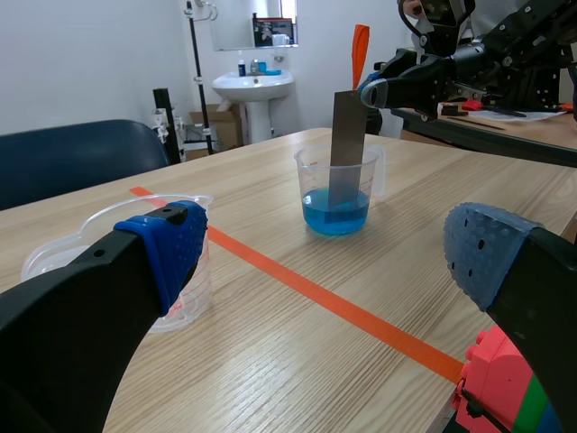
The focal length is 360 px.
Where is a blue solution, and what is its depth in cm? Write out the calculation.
Pixel: (345, 218)
Opposite edges: (303, 209), (367, 215)
Apparent size = sqrt((367 - 303)^2 + (215 - 209)^2) = 64 px
True size: about 7.4 cm
Distance from the camera = focal length * true size / apparent size = 360 * 7.4 / 64 = 41.6 cm
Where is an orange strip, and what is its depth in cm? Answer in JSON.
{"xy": [429, 356], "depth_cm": 24.8}
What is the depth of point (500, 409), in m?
0.193
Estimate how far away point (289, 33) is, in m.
2.476
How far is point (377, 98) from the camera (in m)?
0.356
